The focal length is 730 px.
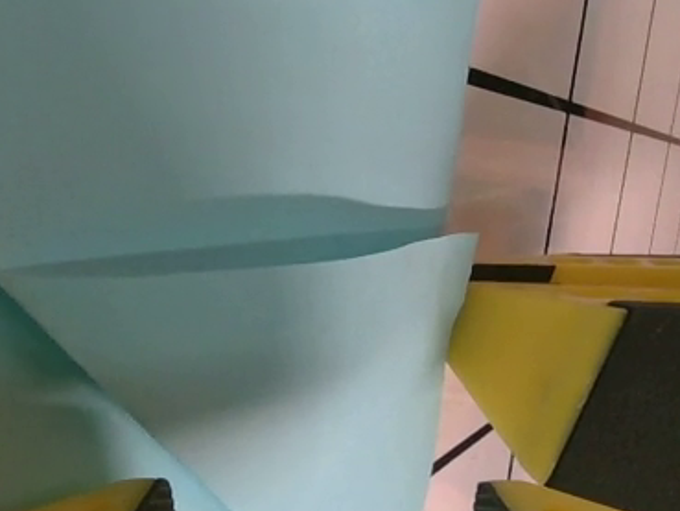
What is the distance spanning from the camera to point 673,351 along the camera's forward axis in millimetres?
123

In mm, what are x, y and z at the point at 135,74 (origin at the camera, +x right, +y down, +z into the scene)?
(-24, -21, 85)

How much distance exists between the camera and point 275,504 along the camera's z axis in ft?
0.42

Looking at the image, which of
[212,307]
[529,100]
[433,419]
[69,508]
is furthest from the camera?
[529,100]

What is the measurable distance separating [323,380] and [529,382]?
0.04 meters

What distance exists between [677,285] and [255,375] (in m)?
0.10

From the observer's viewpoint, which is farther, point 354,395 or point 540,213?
point 540,213

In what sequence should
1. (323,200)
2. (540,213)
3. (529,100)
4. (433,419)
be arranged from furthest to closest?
(540,213) → (529,100) → (433,419) → (323,200)

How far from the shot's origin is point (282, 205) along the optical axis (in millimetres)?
115

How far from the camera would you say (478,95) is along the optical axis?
0.570ft

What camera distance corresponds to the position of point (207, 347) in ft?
0.34

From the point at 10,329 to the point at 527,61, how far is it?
0.16 m

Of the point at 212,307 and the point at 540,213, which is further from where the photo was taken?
the point at 540,213

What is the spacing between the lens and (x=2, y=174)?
0.243 feet

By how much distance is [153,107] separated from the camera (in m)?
0.09

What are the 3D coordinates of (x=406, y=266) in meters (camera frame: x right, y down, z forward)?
(0.013, 0.002, 0.149)

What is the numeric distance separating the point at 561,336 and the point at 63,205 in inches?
3.55

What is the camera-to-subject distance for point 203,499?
11.3 cm

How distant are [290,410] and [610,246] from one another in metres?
0.24

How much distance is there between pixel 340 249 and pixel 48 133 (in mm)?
63

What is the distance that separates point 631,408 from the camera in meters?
0.13

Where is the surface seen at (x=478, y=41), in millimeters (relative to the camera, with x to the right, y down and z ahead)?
(32, -49, 168)
